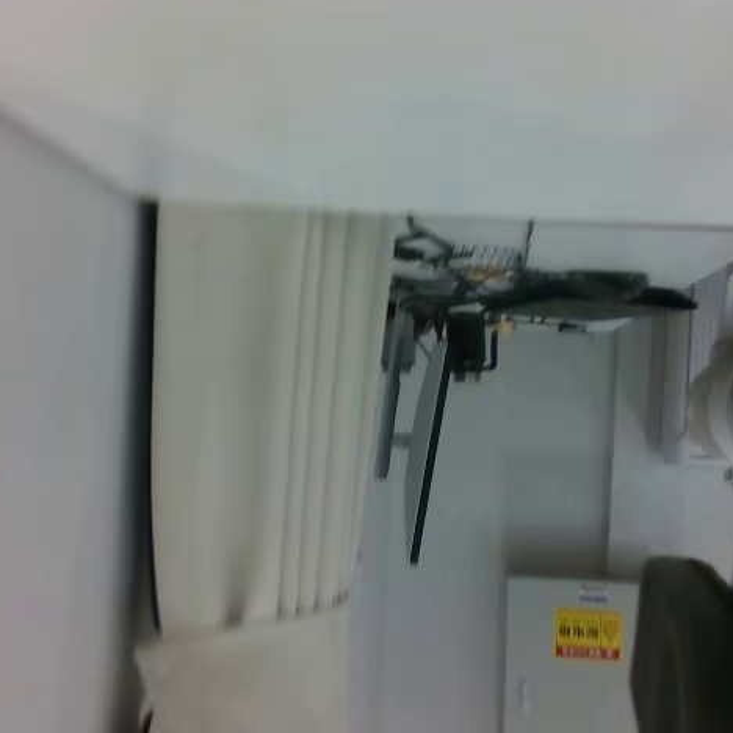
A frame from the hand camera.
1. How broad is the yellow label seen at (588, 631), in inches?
6 in
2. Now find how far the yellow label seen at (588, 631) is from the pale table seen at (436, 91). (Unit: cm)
218 cm
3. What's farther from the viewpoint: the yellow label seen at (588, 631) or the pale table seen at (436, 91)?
The yellow label
